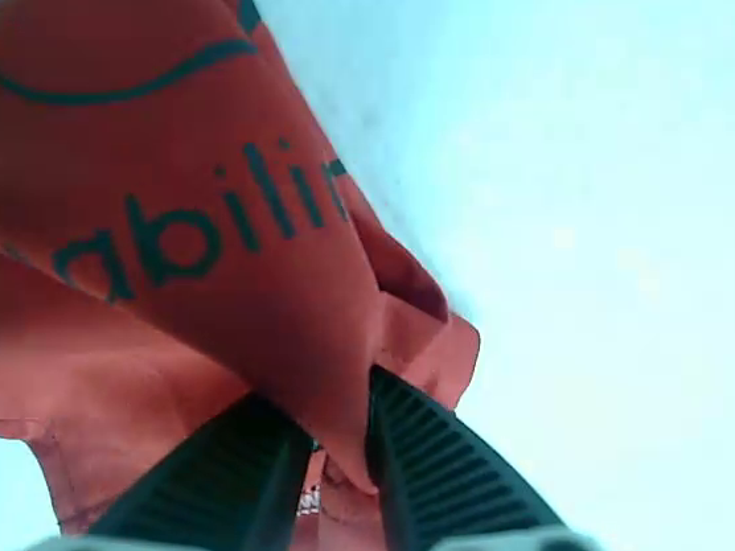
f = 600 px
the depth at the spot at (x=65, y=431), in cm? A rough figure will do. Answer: 18 cm
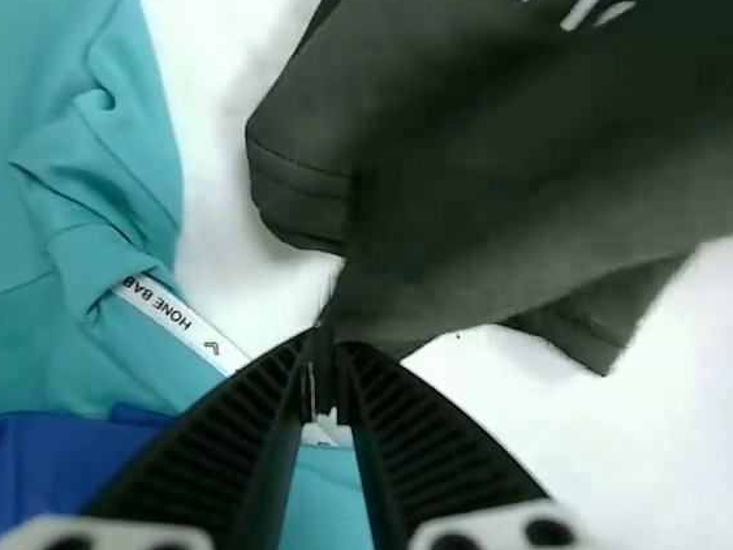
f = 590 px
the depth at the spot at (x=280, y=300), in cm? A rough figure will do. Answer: 18 cm
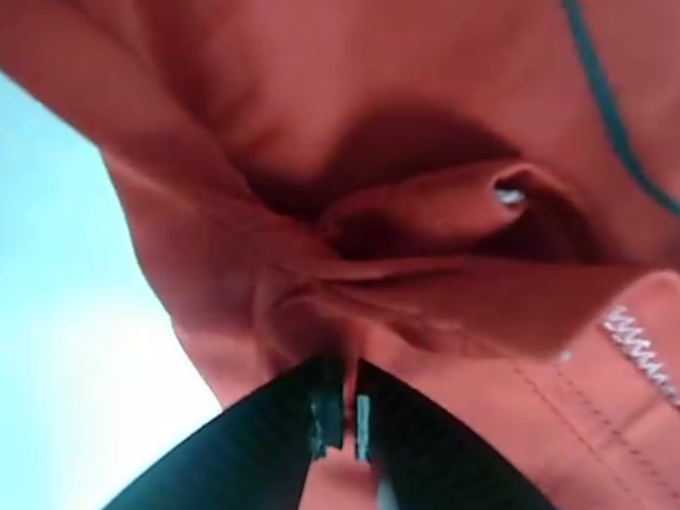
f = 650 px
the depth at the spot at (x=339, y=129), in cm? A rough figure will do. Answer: 12 cm
